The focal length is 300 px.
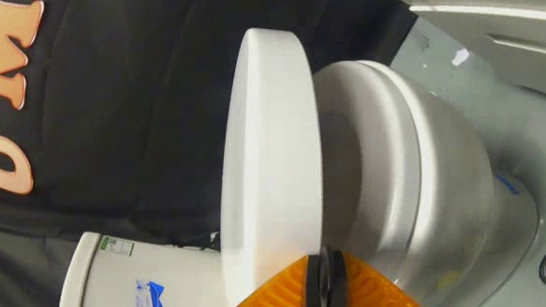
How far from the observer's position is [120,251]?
556 millimetres

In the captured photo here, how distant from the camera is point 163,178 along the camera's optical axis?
4.248 ft

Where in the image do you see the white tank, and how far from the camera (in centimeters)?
[127,301], 43.5 centimeters

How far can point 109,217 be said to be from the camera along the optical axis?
4.416 feet

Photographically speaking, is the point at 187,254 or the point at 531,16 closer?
the point at 531,16

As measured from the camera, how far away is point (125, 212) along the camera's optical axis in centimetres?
137.2

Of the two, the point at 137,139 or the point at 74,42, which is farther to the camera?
the point at 137,139

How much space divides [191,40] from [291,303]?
3.392 feet

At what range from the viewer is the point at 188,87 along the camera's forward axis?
1.064 meters

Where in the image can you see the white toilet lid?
[268,161]

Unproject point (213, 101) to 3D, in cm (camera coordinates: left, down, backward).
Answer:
(23.0, -22.2, -112.8)

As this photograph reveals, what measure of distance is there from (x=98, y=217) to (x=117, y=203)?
16.8 centimetres

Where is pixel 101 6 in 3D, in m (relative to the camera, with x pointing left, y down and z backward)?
(0.621, -0.544, -0.784)

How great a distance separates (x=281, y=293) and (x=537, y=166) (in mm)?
528

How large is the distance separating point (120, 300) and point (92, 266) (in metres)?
0.107

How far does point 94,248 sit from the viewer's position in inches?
20.87

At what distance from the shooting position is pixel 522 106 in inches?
16.83

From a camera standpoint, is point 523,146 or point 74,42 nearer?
point 523,146

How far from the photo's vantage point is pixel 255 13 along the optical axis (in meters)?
0.942
